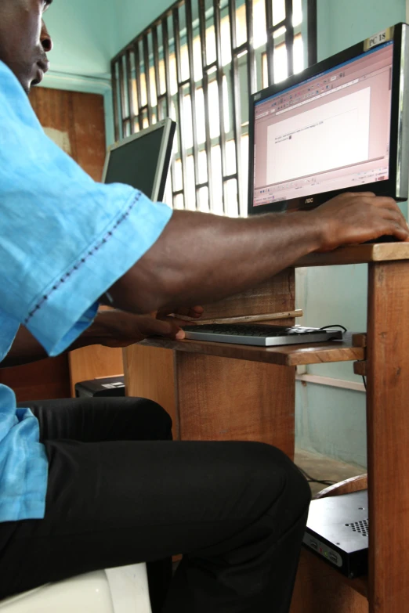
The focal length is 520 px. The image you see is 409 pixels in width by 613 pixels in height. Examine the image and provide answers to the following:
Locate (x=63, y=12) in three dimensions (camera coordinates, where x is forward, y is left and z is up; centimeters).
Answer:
(376, 101, 211)

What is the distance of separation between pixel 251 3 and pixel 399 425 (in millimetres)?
2242

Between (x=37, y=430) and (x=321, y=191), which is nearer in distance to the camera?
(x=37, y=430)

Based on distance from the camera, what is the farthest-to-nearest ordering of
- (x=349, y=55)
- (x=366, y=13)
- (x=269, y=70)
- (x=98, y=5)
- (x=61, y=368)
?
(x=98, y=5), (x=61, y=368), (x=269, y=70), (x=366, y=13), (x=349, y=55)

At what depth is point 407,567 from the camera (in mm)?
888

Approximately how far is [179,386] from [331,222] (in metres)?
0.65

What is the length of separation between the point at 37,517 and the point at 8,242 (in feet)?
1.04

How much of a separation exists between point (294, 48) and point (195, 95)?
0.80 metres

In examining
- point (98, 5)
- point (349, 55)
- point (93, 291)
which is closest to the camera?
point (93, 291)

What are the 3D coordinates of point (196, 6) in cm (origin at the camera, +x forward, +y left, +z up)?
(297, 5, 170)

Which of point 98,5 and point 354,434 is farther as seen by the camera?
point 98,5

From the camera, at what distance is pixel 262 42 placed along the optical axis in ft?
8.12

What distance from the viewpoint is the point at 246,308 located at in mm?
1301

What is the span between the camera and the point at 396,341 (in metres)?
0.86

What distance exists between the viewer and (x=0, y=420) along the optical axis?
2.32 feet

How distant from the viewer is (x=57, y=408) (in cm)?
113

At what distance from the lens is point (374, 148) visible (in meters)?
1.03

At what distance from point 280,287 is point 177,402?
15.4 inches

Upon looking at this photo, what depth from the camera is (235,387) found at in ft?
4.59

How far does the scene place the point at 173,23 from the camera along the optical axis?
309 cm

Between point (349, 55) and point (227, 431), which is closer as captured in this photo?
point (349, 55)

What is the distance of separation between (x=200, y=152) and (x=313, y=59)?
108 cm

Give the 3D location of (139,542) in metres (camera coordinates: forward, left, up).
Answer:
(0.64, 0.08, -0.29)
